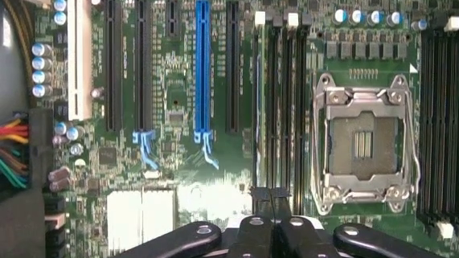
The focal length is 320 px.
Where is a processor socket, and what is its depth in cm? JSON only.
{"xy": [363, 153], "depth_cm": 23.1}
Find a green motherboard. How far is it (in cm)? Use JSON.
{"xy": [150, 174], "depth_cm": 22.1}
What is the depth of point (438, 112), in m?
0.232
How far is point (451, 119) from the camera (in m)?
0.233
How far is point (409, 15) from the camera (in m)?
0.233
